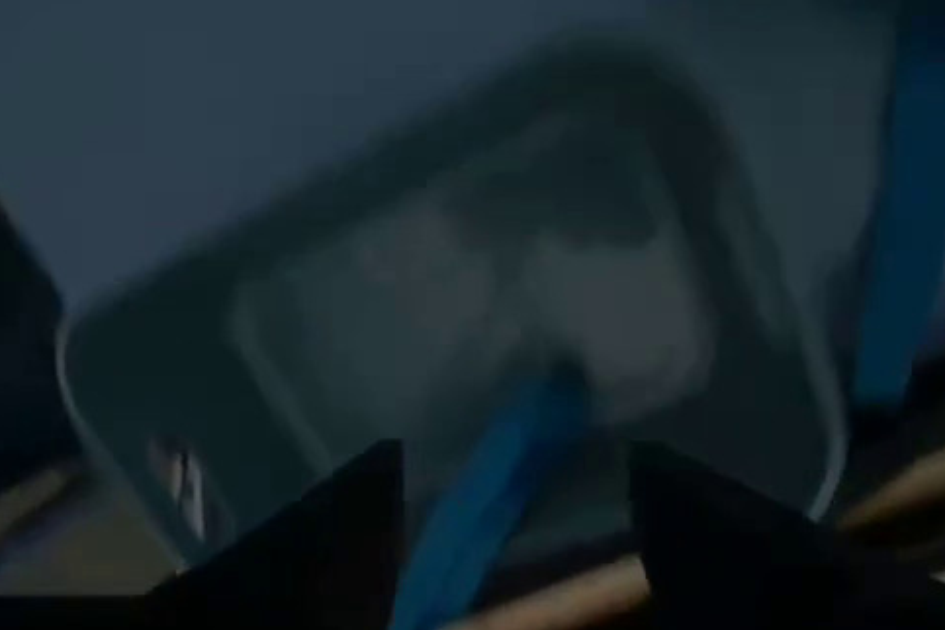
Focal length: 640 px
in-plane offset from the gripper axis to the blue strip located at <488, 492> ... 2 millimeters left, then 63 millimeters down
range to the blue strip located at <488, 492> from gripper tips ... 110 millimeters
